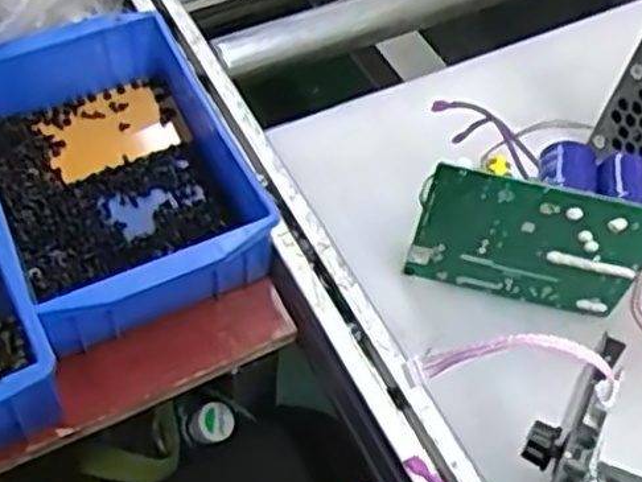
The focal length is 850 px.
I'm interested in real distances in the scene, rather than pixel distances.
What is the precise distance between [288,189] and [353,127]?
3.44 inches

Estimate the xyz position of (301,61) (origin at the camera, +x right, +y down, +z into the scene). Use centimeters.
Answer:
(-1.8, -16.9, 79.2)

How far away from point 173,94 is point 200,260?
0.726 feet

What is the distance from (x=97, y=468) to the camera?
67.1 cm

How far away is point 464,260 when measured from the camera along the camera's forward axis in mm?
567

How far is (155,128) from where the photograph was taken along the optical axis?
794 millimetres

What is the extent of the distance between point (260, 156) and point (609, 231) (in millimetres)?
273

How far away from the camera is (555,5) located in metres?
0.932

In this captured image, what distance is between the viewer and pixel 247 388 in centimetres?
70.9

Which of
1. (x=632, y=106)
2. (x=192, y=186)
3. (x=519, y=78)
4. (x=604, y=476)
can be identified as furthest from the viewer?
(x=519, y=78)

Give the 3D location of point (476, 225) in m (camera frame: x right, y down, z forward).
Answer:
(0.097, -0.010, 0.533)

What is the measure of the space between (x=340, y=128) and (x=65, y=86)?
230 mm

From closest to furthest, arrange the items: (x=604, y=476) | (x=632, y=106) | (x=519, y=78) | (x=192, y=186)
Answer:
1. (x=604, y=476)
2. (x=632, y=106)
3. (x=192, y=186)
4. (x=519, y=78)

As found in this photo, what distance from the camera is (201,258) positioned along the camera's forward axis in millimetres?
550

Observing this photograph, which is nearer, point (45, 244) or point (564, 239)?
point (564, 239)

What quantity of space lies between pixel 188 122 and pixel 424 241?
0.832 ft

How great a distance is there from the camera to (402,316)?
2.015 feet

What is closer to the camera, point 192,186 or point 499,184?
point 499,184

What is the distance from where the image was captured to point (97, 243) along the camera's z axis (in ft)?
2.078

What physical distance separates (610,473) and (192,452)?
355 millimetres

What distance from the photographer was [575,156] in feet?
1.693

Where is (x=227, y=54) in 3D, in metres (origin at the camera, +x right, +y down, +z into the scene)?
(-0.084, -0.167, 0.754)
